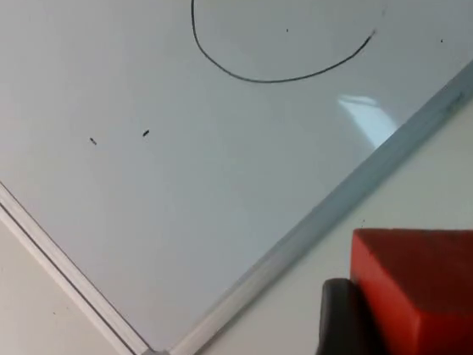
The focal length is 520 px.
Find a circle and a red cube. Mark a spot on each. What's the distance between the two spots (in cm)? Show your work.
Circle: pixel (288, 23), depth ~ 39.1 cm
Red cube: pixel (449, 294), depth ~ 8.5 cm
Difference across the image ~ 13.0 cm
Depth difference = 39.1 - 8.5 = 30.6 cm
Straight-line distance = sqrt(difference across the image**2 + depth difference**2) = sqrt(13.0**2 + 30.6**2) = 33.2 cm
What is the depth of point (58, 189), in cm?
37.3
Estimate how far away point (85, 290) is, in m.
0.37
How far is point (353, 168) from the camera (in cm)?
38.3
